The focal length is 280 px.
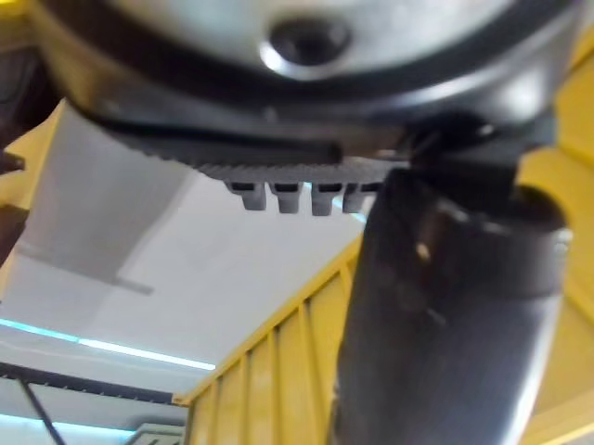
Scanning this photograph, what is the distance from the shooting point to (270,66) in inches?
1.75

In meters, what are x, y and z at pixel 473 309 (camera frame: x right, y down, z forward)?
(0.029, 0.013, 0.049)

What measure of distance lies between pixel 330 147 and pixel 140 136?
3.5cm

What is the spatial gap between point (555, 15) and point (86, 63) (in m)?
0.070

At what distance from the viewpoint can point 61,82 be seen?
0.048m

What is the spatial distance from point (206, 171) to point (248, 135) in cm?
2.2

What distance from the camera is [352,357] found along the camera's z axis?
6.3 cm

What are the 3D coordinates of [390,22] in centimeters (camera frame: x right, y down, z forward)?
(1.2, -3.1, 4.0)

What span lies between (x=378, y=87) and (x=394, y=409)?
6.0 centimetres

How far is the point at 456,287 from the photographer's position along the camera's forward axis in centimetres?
4.9

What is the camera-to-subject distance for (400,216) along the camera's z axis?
0.055m

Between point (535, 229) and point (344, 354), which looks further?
point (344, 354)

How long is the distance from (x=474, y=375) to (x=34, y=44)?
16.9cm

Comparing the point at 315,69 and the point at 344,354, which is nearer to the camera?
the point at 315,69

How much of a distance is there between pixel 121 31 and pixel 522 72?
61 millimetres

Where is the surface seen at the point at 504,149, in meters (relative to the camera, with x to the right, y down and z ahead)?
(0.035, -0.016, 0.049)

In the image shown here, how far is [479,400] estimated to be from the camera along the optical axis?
0.050 meters

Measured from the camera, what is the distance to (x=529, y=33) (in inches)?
1.55

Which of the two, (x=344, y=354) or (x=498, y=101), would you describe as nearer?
(x=498, y=101)

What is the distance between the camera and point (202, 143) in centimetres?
5.1

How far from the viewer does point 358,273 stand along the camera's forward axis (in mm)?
64
